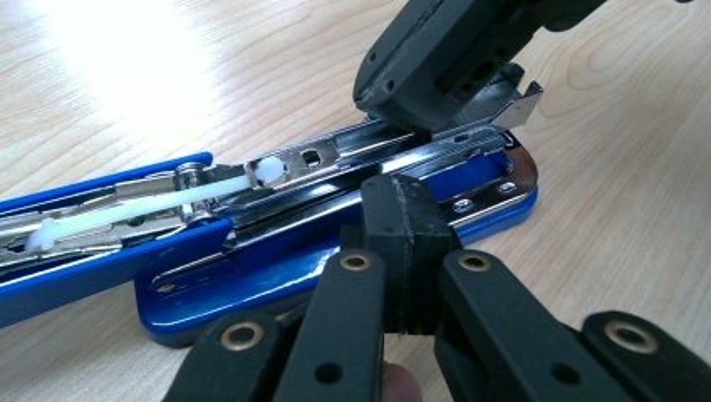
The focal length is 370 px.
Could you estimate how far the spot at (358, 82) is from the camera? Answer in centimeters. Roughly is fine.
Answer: 10 cm
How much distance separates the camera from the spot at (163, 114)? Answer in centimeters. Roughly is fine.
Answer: 15 cm
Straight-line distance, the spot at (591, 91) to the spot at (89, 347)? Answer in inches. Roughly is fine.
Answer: 9 in
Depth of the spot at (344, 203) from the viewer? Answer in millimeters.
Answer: 105 mm
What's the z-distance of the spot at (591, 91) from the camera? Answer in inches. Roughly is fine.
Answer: 7 in
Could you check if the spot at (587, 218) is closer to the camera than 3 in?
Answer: no
